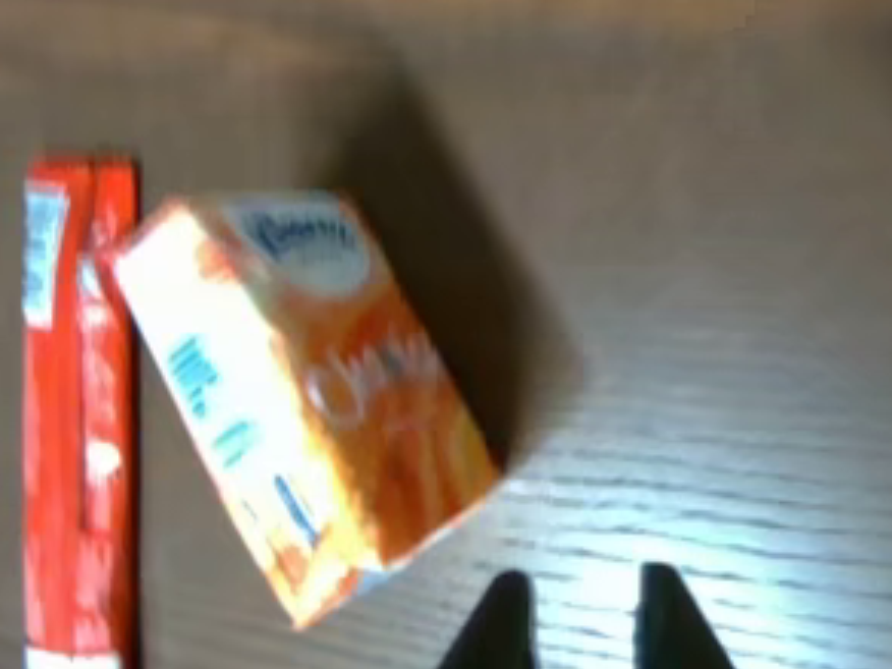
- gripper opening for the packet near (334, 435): 5.0 cm.
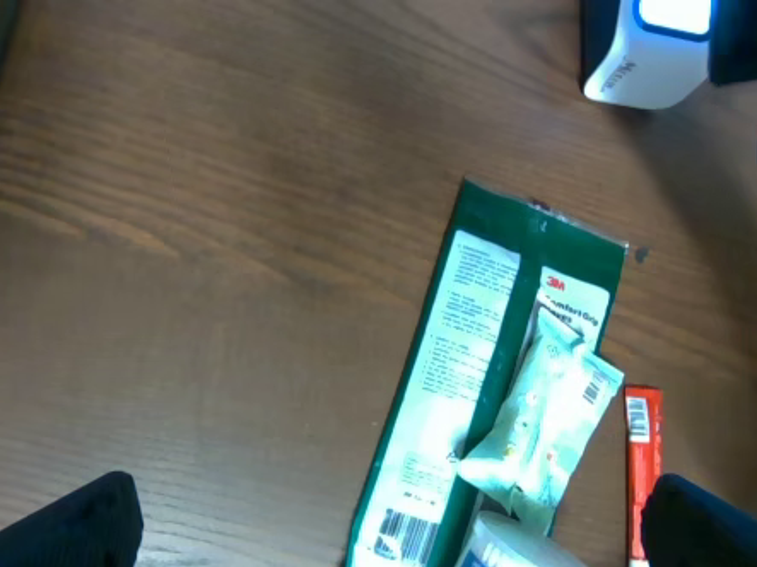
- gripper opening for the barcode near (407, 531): 3.5 cm.
